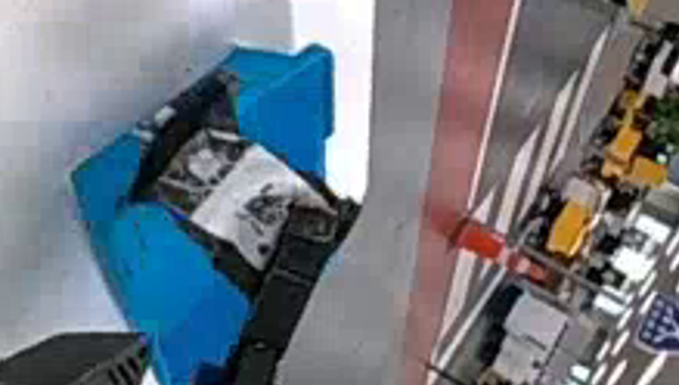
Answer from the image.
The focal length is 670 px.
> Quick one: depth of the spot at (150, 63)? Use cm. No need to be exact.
50 cm.
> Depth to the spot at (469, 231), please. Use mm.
I'd estimate 5034 mm.
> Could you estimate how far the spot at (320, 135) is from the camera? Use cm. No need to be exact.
Roughly 62 cm from the viewpoint.
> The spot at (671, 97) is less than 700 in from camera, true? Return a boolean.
true
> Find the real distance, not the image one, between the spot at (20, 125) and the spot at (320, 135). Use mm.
Roughly 263 mm in a straight line.
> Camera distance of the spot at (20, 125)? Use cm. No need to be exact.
I'd say 44 cm.
